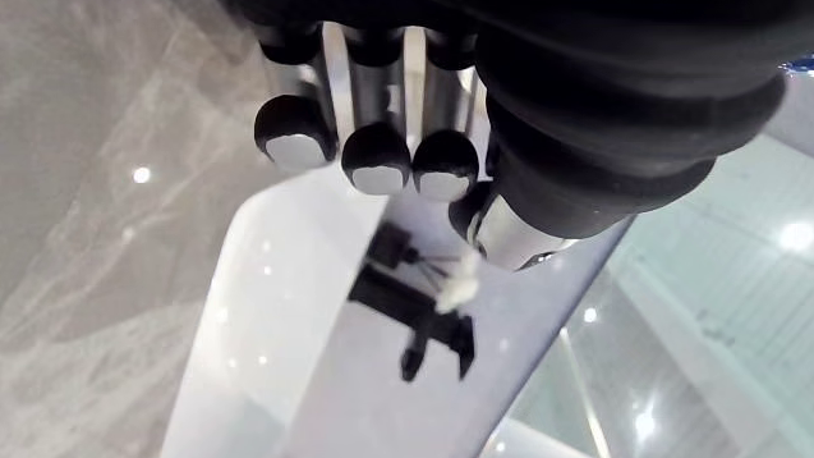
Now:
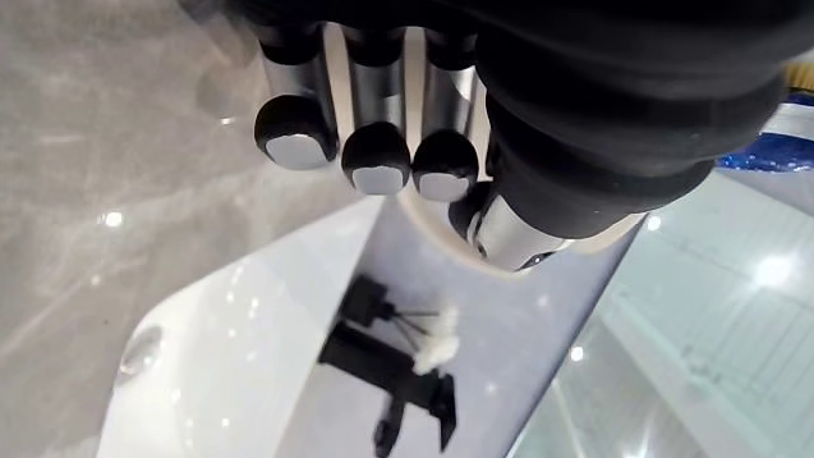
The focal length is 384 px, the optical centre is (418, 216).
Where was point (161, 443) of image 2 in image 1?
[208, 361]
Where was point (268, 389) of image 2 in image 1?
[302, 321]
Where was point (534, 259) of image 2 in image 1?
on the gripper
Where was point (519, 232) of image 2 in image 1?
on the gripper
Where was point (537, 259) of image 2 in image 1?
on the gripper
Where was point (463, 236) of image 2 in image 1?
on the gripper
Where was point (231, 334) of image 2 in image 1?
[270, 269]
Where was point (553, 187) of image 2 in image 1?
on the gripper
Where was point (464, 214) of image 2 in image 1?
on the gripper
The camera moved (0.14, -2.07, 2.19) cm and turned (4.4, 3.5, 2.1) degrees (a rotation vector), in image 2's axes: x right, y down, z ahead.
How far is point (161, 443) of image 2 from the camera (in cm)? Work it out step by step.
Match in image 1: (208, 361)
Lens distortion: small
Without the rotation = (208, 361) rotated by (-4.4, -3.5, -2.1) degrees = (175, 411)
Shift in y = 411 - 443 = -32 px
Pixels from centre = 411 - 216 = 195 px
Depth = (focal length * move down - pixels from centre * move ahead) / shift = (384 * (-2.07) - 195 * 2.19) / (-32) = (-794.88 - 427.05) / (-32) = -1221.93 / (-32) = 38.2 cm
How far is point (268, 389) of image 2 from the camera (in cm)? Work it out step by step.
Match in image 1: (302, 321)
Lens distortion: small
Without the rotation = (302, 321) rotated by (-4.4, -3.5, -2.1) degrees = (277, 361)
Shift in y = 361 - 389 = -28 px
Pixels from centre = 361 - 216 = 145 px
Depth = (focal length * move down - pixels from centre * move ahead) / shift = (384 * (-2.07) - 145 * 2.19) / (-28) = (-794.88 - 317.55) / (-28) = -1112.43 / (-28) = 39.7 cm
